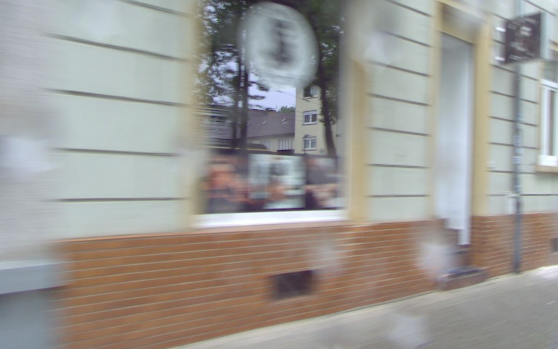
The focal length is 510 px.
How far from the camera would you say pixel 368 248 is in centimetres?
531

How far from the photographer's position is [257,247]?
4.47m

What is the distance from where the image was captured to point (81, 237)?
143 inches

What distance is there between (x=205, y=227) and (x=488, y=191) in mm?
4333

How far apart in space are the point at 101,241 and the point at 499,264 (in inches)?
214

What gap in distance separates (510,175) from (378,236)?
302cm

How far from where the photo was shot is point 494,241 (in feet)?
22.4

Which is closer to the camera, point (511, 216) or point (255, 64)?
point (255, 64)

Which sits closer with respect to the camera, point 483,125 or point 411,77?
point 411,77

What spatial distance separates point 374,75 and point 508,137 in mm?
2904

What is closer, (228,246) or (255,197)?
(228,246)

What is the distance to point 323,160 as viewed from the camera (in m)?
5.28

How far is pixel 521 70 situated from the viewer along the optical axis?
285 inches

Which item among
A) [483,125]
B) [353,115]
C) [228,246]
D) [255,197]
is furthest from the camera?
[483,125]

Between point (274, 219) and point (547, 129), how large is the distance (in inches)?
229

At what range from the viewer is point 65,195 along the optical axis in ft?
11.8

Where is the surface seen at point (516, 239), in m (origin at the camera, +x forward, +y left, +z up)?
(7.18, -3.45, -0.90)

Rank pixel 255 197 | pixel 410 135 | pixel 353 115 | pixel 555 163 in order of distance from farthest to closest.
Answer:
pixel 555 163 → pixel 410 135 → pixel 353 115 → pixel 255 197

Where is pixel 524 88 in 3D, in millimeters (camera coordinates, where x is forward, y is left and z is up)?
(7365, -3631, 1227)

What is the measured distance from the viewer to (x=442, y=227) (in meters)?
6.29

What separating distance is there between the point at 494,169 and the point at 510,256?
4.10 feet

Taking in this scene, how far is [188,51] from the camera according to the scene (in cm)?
413

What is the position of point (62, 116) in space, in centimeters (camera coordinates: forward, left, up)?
(360, 145, 37)
